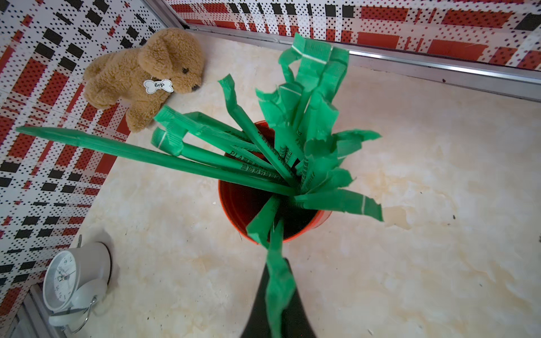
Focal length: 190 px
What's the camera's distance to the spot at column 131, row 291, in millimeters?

374 mm

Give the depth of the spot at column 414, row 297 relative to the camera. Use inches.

9.2 in

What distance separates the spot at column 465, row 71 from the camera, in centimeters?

28.3 cm

